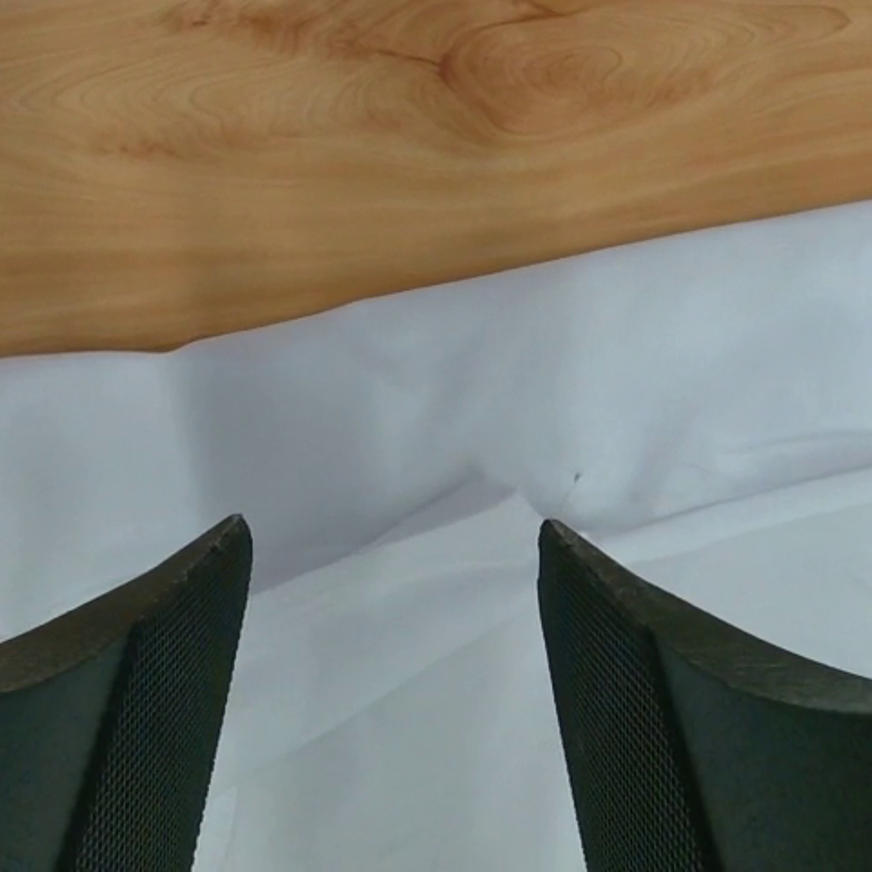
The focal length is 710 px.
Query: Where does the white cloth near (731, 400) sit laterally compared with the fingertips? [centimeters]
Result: 11.9 cm to the right
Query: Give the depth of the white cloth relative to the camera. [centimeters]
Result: 25.1 cm
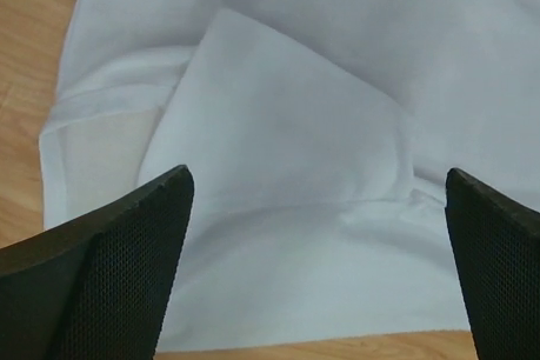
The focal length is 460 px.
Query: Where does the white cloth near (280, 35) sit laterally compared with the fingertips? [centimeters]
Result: 2.5 cm to the left
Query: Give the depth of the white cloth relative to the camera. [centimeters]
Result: 28.6 cm
